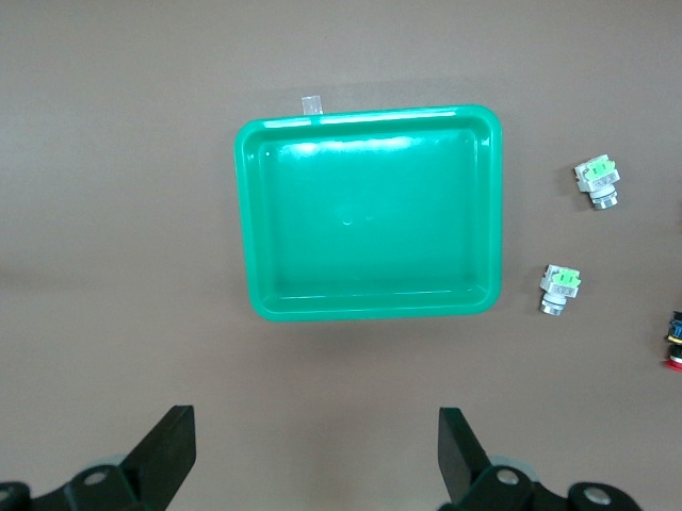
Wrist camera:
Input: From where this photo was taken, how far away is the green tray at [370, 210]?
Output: 22.0in.
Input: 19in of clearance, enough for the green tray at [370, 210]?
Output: Yes.
